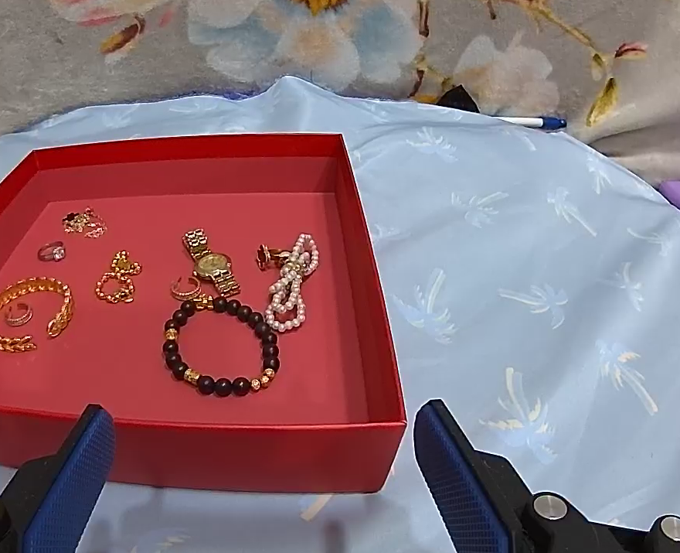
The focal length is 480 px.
Depth difference? point [530, 351] vs. point [276, 483].
A: 45mm B: 83mm
=> B: 83mm
Distance between point [530, 351] and point [453, 187] please
A: 153mm B: 277mm
=> A: 153mm
what depth is point [453, 187] at
A: 978mm B: 591mm C: 357mm
=> C: 357mm
Distance, point [244, 174] to point [276, 483]?
A: 378mm B: 236mm
=> B: 236mm
Are the camera and point [360, 323] separated by more than 500mm?
A: No B: Yes
=> A: No
does point [243, 109] sit further than 850mm away from the lens
A: Yes B: No
=> B: No
Please report the distance between the lens and point [244, 174].
A: 182mm B: 341mm
=> B: 341mm
Please compute the straight-line distance between point [360, 323] and point [243, 109].
A: 281mm B: 164mm
=> A: 281mm
